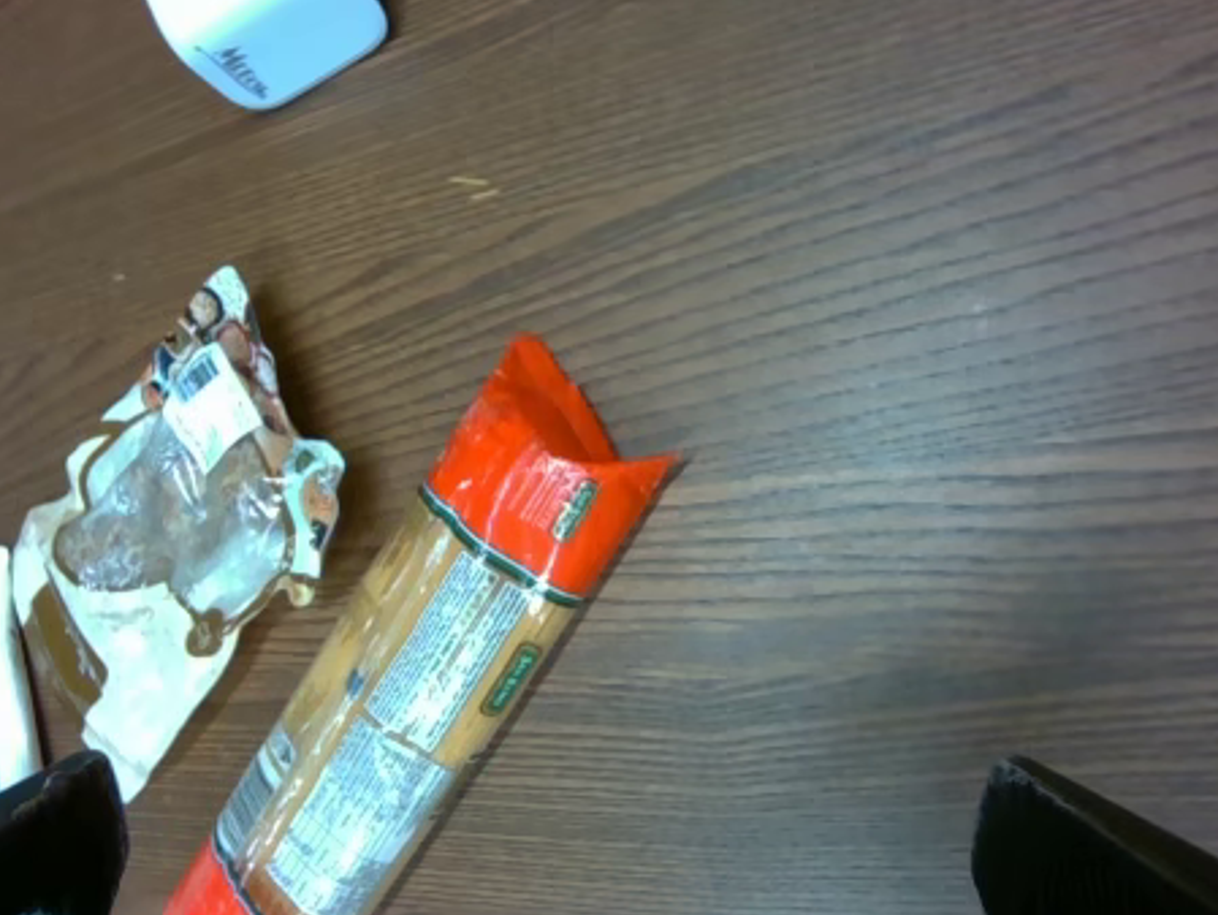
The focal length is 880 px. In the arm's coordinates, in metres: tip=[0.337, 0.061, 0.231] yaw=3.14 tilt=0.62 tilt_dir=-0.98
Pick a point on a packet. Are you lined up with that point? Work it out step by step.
Packet: at (188, 525)
Going straight down, the gripper lands at: (795, 620)
Gap right in the image ≈ -0.263 m
Gap up in the image ≈ 0.035 m
Image right, in the arm's axes = (cos(yaw), sin(yaw)) = (cos(3.14), sin(3.14)) = (-1.000, 0.002)
Image up, in the arm's axes = (-sin(yaw), cos(yaw)) = (-0.002, -1.000)
Move = gap right × image right + gap up × image up = -0.263 × (-1.000, 0.002) + 0.035 × (-0.002, -1.000) = (0.263, -0.036) m
Goal = tip + move = (0.337, 0.061) + (0.263, -0.036) = (0.600, 0.025) m
Length of the move = √(0.263² + (-0.036)²) = 0.265 m
Lined up (within 0.02 m)? 0.265 ≥ 0.02, so no
